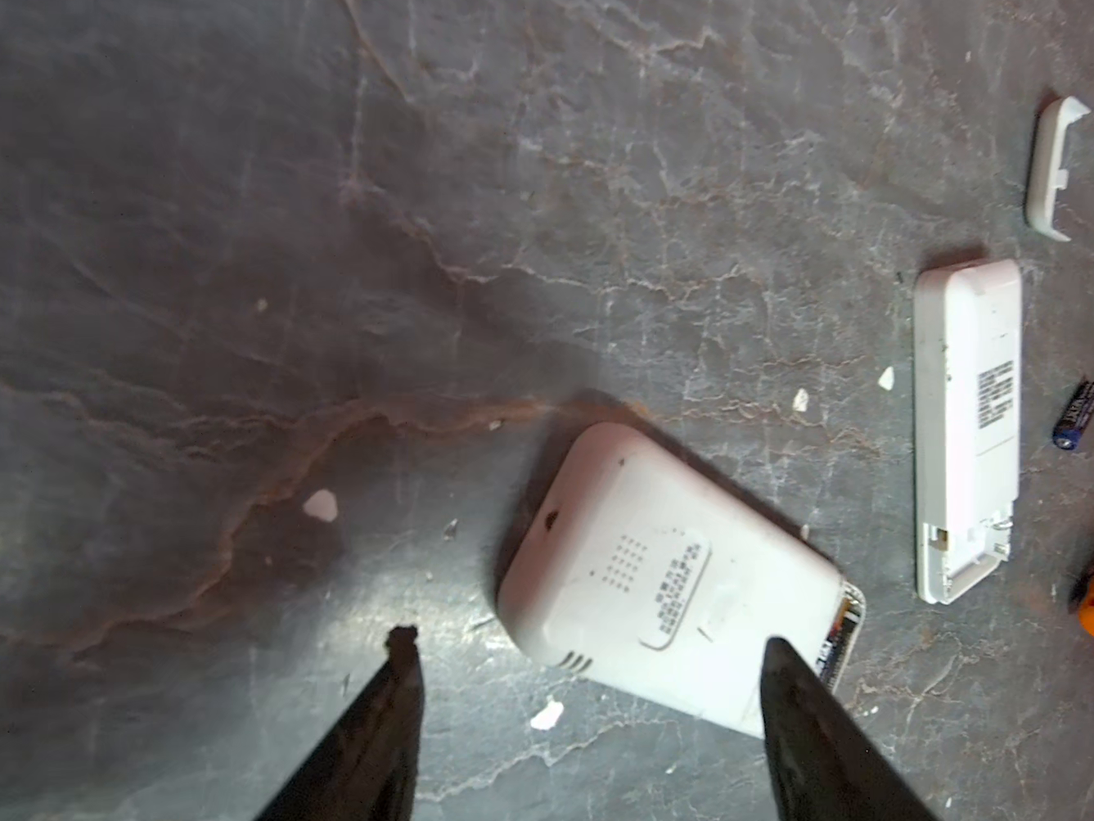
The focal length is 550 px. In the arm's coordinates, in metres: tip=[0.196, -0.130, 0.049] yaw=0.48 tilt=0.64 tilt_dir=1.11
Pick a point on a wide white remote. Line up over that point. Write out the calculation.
Wide white remote: at (670, 593)
Where the gripper would land: (489, 567)
Gap right in the picture ≈ 0.043 m
Gap up in the picture ≈ -0.011 m
Picture right, in the arm's axes = (cos(yaw), sin(yaw)) = (cos(0.48), sin(0.48)) = (0.887, 0.462)
Picture up, in the arm's axes = (-sin(yaw), cos(yaw)) = (-0.462, 0.887)
Move = gap right × picture right + gap up × picture up = 0.043 × (0.887, 0.462) + (-0.011) × (-0.462, 0.887) = (0.043, 0.010) m
Goal = tip + move = (0.196, -0.130) + (0.043, 0.010) = (0.239, -0.120) m
Distance to move = √(0.043² + 0.010²) = 0.044 m
Already lined up (within 0.02 m)? 0.044 ≥ 0.02, so no
